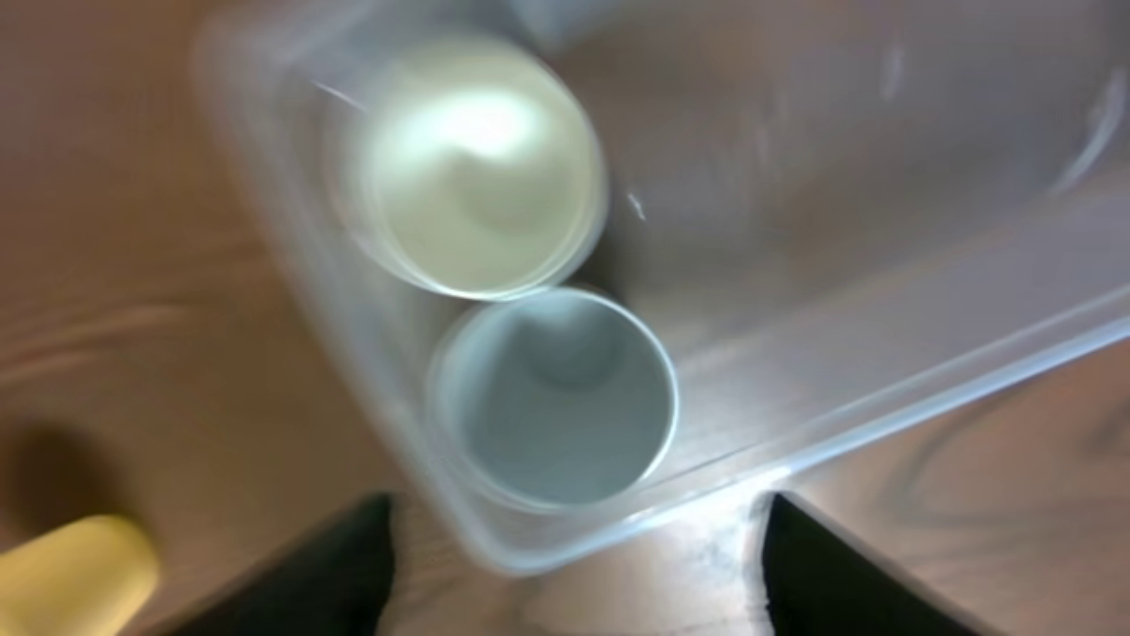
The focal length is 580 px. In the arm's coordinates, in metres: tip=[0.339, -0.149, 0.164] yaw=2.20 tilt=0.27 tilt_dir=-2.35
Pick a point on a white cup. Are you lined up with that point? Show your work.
White cup: at (551, 387)
Going straight down, the gripper lands at: (583, 322)
Error right in the picture: about -0.014 m
Error up in the picture: about -0.031 m
Picture right, in the arm's axes = (cos(yaw), sin(yaw)) = (cos(2.20), sin(2.20)) = (-0.589, 0.808)
Picture up, in the arm's axes = (-sin(yaw), cos(yaw)) = (-0.808, -0.589)
Move = error right * picture right + error up * picture up = -0.014 * (-0.589, 0.808) + (-0.031) * (-0.808, -0.589) = (0.033, 0.007) m
Target = tip + move = (0.339, -0.149) + (0.033, 0.007) = (0.372, -0.142) m
Length of the move = sqrt(0.033^2 + 0.007^2) = 0.034 m
Lined up (within 0.02 m)? 0.034 >= 0.02, so no
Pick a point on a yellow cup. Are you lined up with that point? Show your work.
Yellow cup: at (80, 573)
Going straight down, the gripper lands at: (583, 322)
Error right in the picture: about -0.237 m
Error up in the picture: about -0.122 m
Picture right, in the arm's axes = (cos(yaw), sin(yaw)) = (cos(2.20), sin(2.20)) = (-0.589, 0.808)
Picture up, in the arm's axes = (-sin(yaw), cos(yaw)) = (-0.808, -0.589)
Move = error right * picture right + error up * picture up = -0.237 * (-0.589, 0.808) + (-0.122) * (-0.808, -0.589) = (0.238, -0.120) m
Target = tip + move = (0.339, -0.149) + (0.238, -0.120) = (0.577, -0.269) m
Length of the move = sqrt(0.238^2 + (-0.120)^2) = 0.267 m
Lined up (within 0.02 m)? 0.267 >= 0.02, so no
